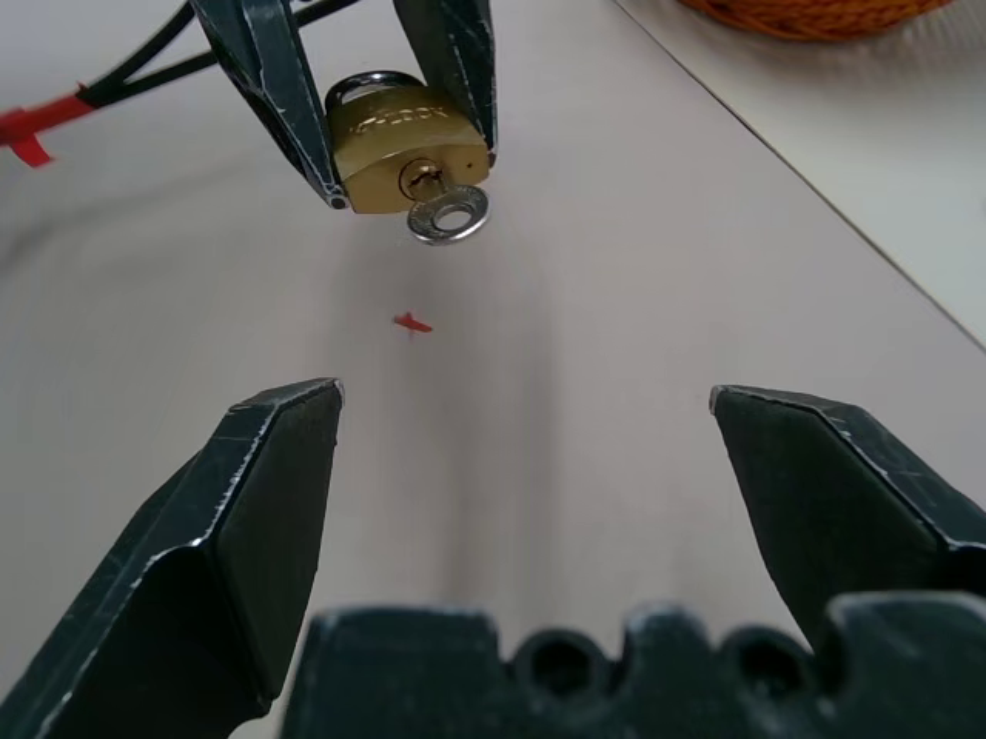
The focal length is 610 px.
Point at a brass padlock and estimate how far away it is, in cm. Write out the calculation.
Pixel: (409, 153)
Opposite edges: (338, 168), (484, 143)
Apparent size = √((484 - 338)² + (168 - 143)²) = 148 px
Actual size ≈ 3.1 cm
Depth = focal length · actual size / apparent size = 610 · 3.1 / 148 = 12.8 cm
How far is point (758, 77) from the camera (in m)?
0.355
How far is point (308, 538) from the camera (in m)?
0.083
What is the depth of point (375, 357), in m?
0.238
